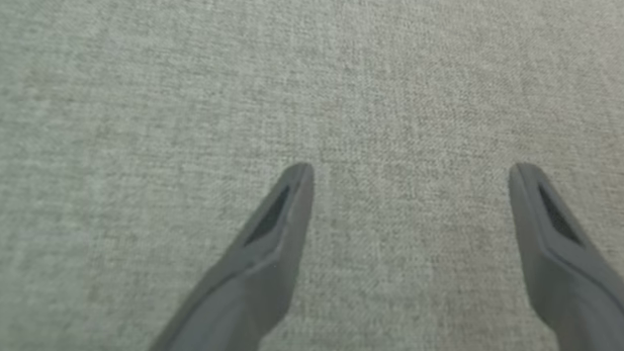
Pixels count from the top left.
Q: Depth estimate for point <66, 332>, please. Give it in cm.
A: It's about 9 cm away.
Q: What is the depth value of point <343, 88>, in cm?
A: About 13 cm.
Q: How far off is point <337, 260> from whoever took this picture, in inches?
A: Roughly 4 in.
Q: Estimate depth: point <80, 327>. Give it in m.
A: Around 0.09 m.
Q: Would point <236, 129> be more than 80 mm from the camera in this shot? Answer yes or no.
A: yes
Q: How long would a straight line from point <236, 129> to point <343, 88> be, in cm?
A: About 3 cm apart.
